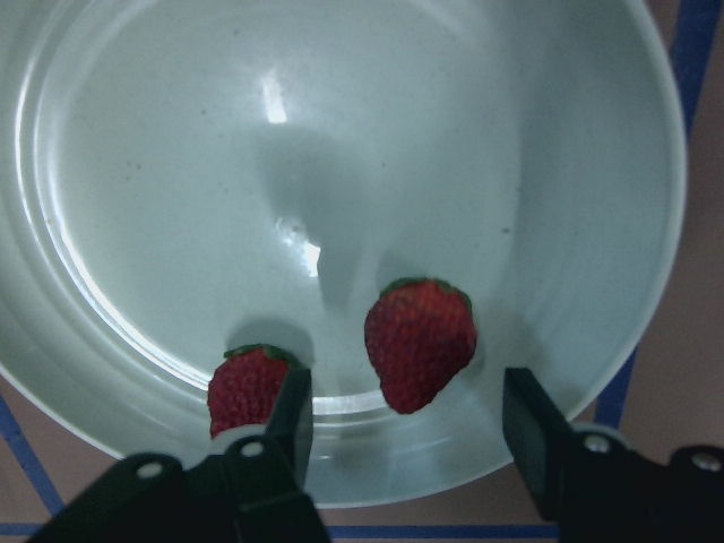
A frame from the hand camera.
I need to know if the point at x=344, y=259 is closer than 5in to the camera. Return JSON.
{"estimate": false}
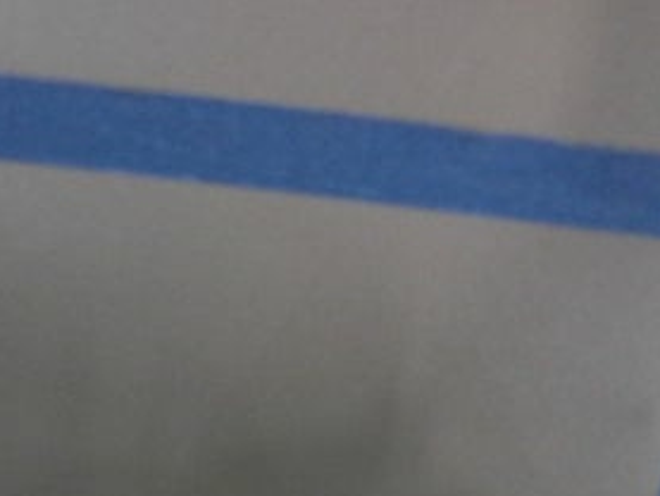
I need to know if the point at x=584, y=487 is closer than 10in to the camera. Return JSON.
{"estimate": true}
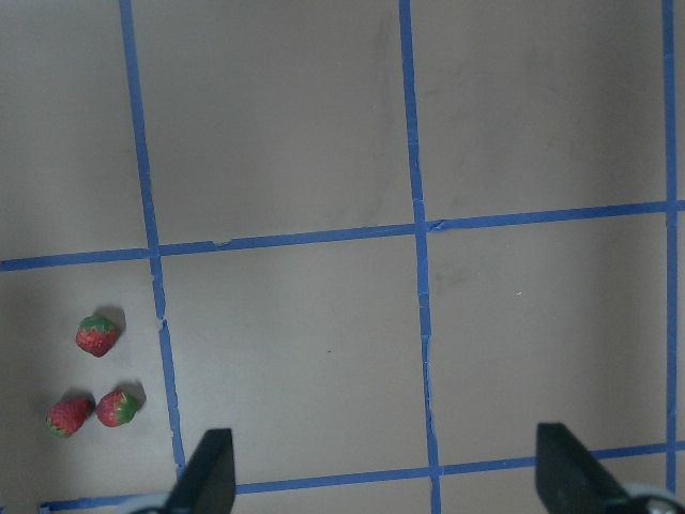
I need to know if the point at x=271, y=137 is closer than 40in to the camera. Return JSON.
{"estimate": true}
